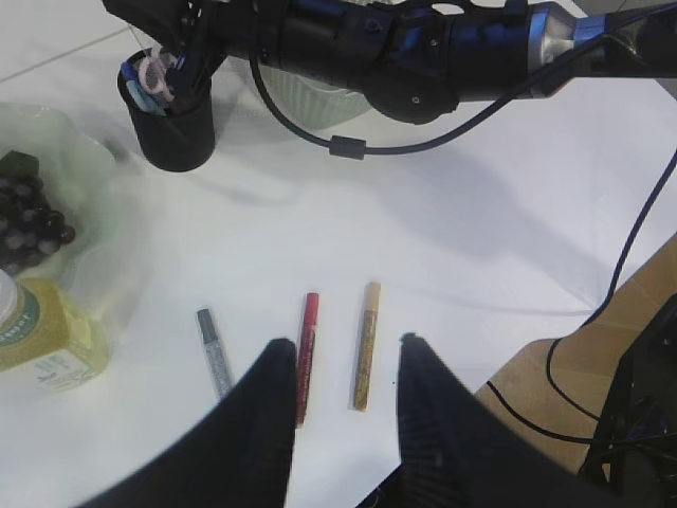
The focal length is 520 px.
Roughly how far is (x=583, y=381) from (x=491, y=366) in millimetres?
1035

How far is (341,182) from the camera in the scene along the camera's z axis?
0.604m

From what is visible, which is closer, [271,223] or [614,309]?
[271,223]

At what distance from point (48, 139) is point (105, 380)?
24.8 cm

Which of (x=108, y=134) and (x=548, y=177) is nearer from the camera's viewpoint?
(x=108, y=134)

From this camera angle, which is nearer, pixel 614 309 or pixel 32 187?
pixel 32 187

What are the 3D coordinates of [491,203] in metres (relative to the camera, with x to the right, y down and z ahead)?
(0.183, -0.040, 0.627)

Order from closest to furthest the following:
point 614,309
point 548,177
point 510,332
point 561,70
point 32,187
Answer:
point 561,70 → point 32,187 → point 510,332 → point 548,177 → point 614,309

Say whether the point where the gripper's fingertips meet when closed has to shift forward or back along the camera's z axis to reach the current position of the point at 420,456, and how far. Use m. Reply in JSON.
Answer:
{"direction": "back", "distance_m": 0.026}

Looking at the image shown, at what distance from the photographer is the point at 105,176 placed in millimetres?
518

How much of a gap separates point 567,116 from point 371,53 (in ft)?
1.462

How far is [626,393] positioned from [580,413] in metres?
0.943

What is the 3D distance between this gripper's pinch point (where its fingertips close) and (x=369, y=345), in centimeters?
41.3

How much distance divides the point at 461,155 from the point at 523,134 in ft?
0.310

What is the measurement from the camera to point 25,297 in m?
0.342

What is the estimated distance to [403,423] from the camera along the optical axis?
110 mm

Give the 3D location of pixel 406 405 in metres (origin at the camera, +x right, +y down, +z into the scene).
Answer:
(0.014, 0.034, 0.106)

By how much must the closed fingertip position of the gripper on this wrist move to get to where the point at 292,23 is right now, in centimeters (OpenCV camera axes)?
(-3.5, -18.2, 24.9)

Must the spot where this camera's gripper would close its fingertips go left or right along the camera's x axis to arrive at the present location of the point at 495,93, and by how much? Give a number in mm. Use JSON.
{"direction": "right", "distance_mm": 103}

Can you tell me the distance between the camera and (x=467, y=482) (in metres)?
0.066

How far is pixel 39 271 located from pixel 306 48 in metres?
0.333

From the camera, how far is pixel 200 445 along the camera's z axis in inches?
3.01

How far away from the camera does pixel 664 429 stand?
0.533 metres

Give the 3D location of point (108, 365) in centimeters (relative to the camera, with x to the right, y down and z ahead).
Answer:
(-21.4, 12.0, 48.7)

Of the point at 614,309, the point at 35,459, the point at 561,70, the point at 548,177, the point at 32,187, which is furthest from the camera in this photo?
the point at 614,309

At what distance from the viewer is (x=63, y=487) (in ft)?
1.459

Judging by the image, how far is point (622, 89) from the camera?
73.7 centimetres
